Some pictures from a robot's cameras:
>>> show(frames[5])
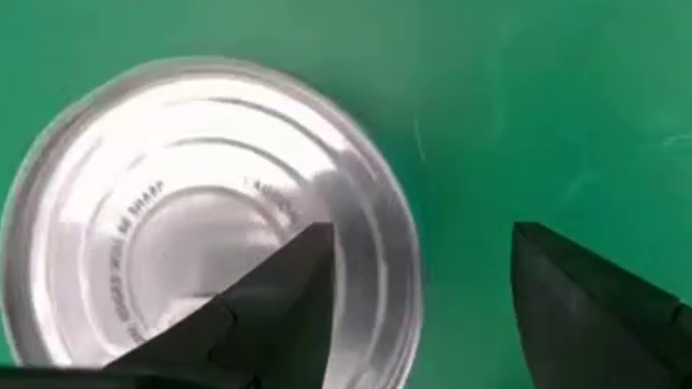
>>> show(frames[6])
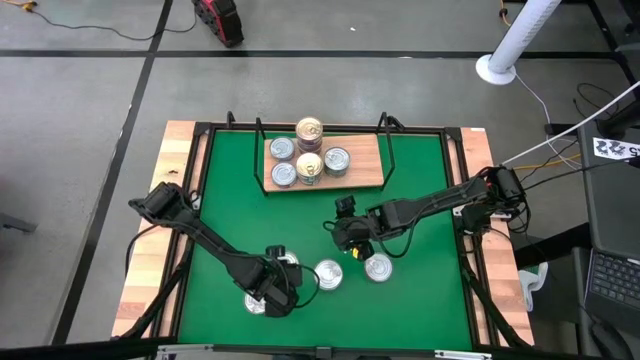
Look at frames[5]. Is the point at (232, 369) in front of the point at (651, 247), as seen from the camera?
Yes
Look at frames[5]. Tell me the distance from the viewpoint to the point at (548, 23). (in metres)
0.137 meters
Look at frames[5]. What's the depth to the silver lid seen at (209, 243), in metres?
0.122 meters
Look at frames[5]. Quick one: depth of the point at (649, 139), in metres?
0.137 meters
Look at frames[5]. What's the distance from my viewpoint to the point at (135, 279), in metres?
0.125 meters
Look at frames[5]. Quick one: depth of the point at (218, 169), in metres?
0.120 meters
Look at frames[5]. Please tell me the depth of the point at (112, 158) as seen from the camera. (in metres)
0.122 meters
